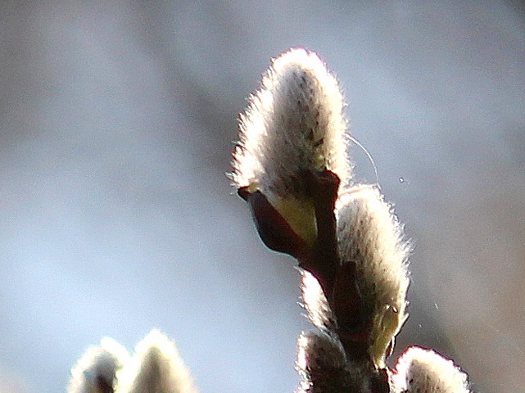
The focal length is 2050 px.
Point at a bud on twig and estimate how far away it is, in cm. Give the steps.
Location: (292, 151)
Edge pixels: (281, 251), (301, 51)
Apparent span = √((301 - 281)² + (251 - 51)²) = 201 px
Real span ≈ 1.7 cm
Distance from the camera = focal length × real span / apparent span = 2050 × 1.7 / 201 = 17.3 cm
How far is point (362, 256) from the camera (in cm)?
17.5
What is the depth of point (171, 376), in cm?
20.5
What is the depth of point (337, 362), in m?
0.18
